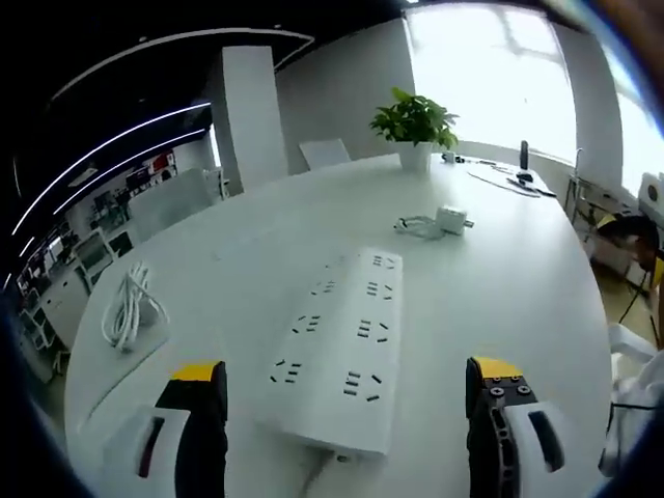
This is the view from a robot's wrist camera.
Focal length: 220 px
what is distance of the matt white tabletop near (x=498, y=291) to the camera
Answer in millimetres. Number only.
200
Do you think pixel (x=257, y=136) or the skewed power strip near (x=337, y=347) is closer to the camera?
skewed power strip near (x=337, y=347)
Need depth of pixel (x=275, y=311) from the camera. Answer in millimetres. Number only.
224
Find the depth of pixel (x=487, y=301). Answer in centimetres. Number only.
19.1
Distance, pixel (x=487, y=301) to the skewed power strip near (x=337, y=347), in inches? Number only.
6.4
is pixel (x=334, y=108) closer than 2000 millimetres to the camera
no
